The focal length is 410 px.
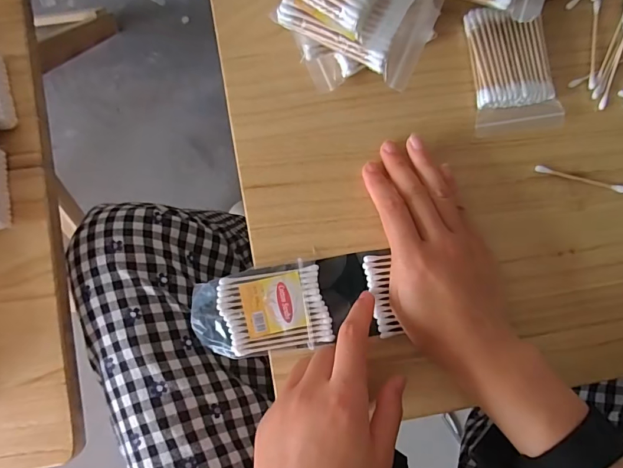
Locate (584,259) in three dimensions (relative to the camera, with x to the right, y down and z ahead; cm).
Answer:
(21.1, 2.0, 29.8)

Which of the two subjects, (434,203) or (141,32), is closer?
(434,203)

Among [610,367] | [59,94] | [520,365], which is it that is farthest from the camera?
[59,94]

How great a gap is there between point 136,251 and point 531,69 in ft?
1.070

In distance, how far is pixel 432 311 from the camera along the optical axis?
0.833 ft

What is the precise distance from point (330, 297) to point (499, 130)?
180 millimetres

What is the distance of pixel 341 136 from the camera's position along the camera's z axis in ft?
1.015

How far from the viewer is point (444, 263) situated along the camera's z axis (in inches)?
10.06

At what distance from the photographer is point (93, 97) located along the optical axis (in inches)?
33.94

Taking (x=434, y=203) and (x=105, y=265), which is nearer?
(x=434, y=203)

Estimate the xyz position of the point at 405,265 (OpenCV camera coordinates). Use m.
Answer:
(0.061, 0.021, 0.261)

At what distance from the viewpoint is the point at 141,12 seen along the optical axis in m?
0.875

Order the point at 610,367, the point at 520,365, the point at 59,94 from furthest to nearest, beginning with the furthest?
the point at 59,94
the point at 610,367
the point at 520,365

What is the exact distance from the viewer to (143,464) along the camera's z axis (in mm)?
292

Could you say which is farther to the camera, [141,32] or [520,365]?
[141,32]

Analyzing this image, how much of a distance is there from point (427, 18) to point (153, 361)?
0.300 metres

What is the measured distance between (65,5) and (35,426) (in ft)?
2.863

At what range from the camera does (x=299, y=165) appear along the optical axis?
1.011ft

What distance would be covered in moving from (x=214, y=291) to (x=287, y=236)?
64mm

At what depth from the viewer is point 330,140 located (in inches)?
12.17

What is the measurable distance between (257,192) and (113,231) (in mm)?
119

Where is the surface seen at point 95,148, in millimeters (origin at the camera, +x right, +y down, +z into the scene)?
(-429, -169, 869)

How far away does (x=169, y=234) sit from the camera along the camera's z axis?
13.66 inches
